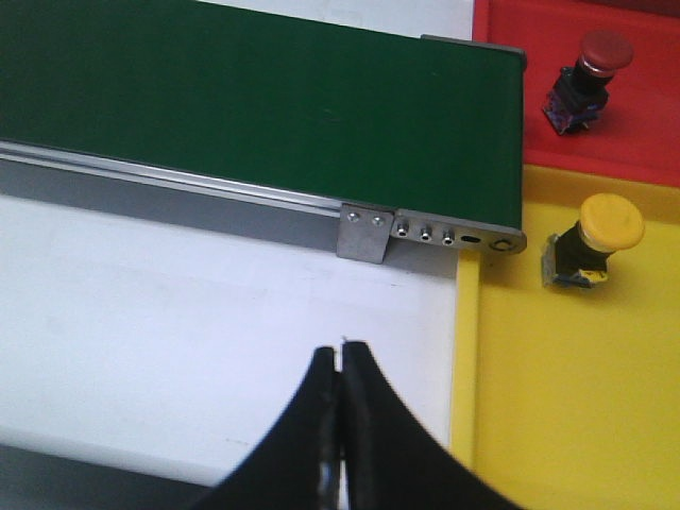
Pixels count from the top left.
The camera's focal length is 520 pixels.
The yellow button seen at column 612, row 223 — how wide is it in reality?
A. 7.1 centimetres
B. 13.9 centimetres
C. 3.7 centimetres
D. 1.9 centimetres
C
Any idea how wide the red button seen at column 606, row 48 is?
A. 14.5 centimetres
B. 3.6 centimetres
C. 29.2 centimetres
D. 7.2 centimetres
B
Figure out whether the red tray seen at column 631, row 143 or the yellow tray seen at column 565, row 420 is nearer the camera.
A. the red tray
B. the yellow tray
B
